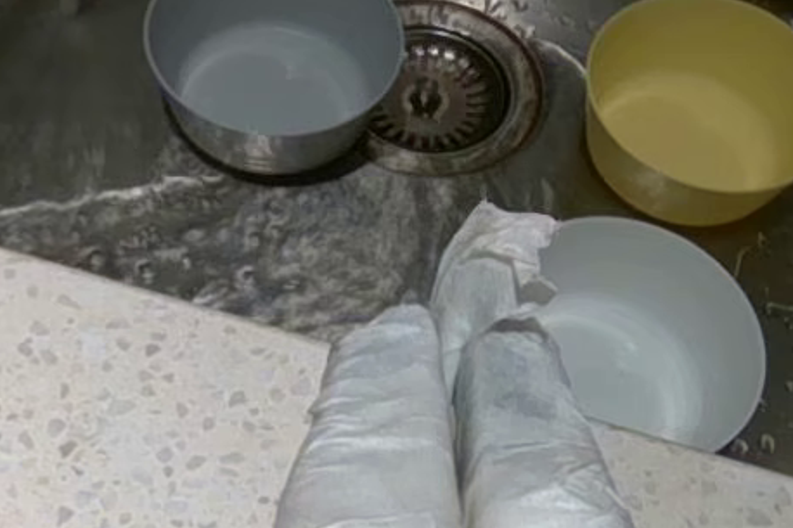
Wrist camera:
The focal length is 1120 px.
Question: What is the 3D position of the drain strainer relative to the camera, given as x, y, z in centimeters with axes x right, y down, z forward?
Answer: (6.0, -14.6, 55.1)

